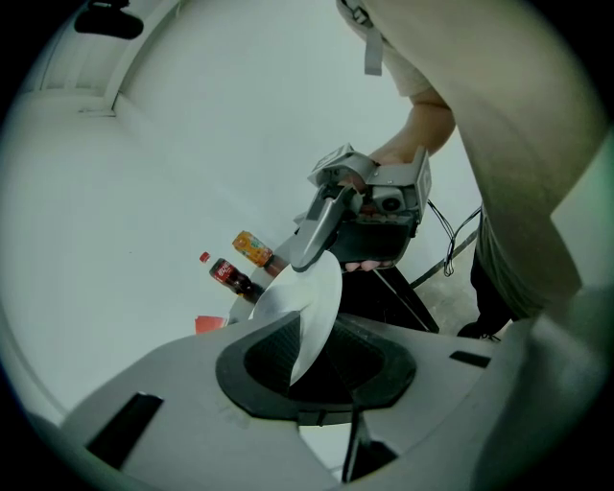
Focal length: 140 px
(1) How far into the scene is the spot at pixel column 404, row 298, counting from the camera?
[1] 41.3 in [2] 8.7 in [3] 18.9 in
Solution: 3
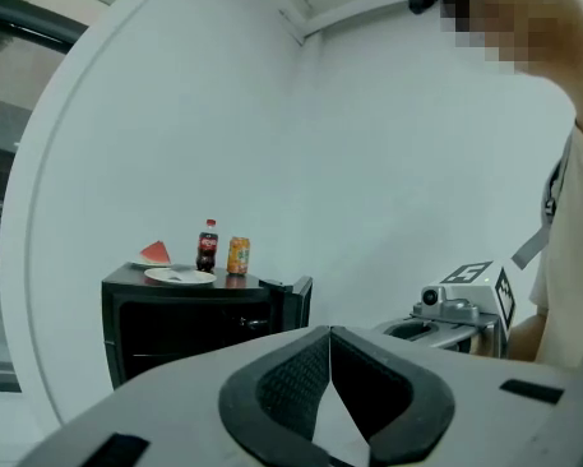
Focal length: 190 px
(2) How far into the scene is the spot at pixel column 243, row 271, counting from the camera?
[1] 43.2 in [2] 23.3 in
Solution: 2
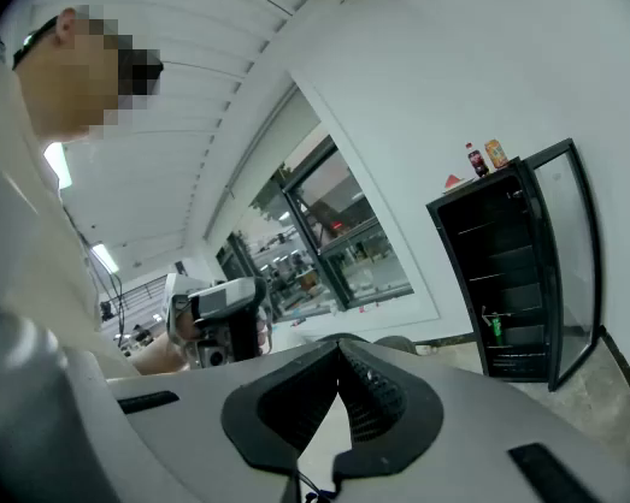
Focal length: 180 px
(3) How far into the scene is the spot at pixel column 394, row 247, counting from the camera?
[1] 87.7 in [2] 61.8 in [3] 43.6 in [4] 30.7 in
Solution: 3
